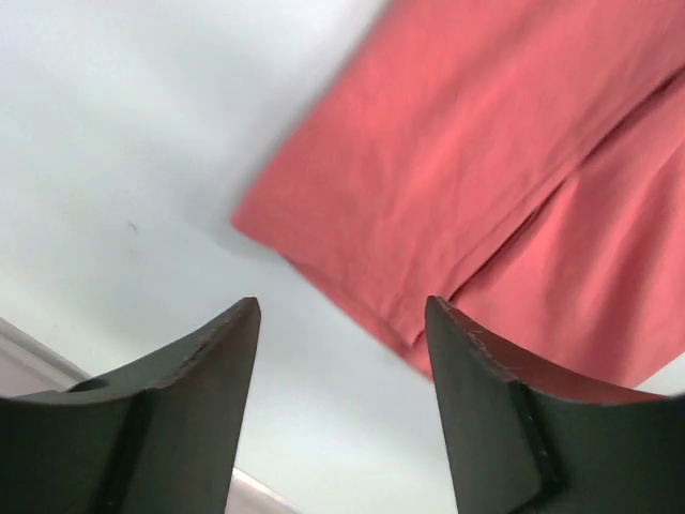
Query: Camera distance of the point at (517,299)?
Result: 23.0cm
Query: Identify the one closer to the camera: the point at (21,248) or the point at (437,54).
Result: the point at (437,54)
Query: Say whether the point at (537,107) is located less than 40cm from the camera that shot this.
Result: yep
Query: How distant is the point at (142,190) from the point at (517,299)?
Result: 21.2cm
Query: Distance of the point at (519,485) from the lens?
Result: 7.3cm
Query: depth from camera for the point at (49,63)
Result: 20.4cm
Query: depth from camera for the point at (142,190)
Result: 22.3cm
